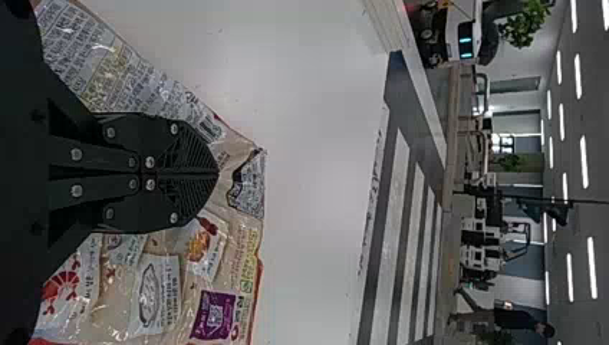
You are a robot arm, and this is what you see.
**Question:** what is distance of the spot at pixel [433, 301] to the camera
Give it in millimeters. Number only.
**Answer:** 5382

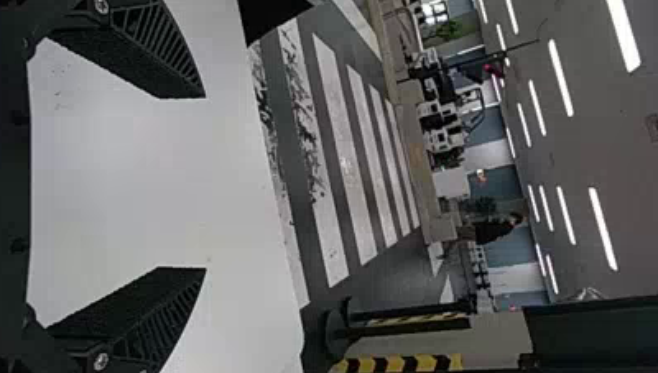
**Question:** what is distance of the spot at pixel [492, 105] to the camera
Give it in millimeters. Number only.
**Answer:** 13732

